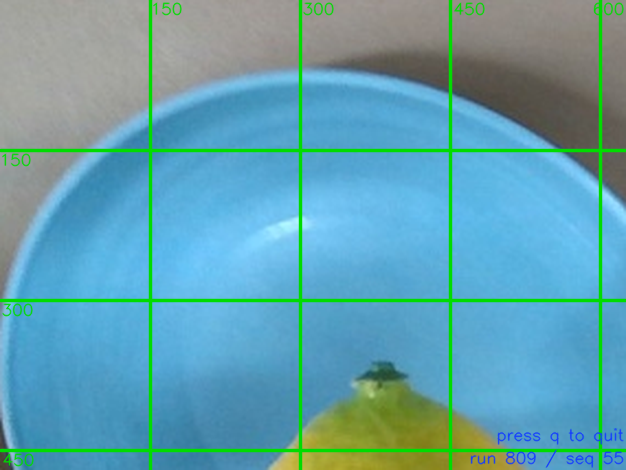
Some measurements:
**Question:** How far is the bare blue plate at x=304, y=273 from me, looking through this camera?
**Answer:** Looks like 23.8 cm.

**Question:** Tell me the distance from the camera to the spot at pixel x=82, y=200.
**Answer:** It's roughly 24.5 cm from the lens.

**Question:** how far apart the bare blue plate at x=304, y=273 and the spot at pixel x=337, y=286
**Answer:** approx 1.0 cm

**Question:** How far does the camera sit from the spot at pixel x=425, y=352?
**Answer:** Approximately 23.0 cm.

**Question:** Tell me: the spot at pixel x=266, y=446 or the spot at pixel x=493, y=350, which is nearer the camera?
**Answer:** The spot at pixel x=493, y=350, it seems.

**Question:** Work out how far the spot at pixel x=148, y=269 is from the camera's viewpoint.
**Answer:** Estimated at 25.4 cm.

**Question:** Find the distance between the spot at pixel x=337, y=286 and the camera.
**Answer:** Maybe 23.6 cm.

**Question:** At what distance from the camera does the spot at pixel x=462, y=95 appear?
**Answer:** Maybe 21.6 cm.

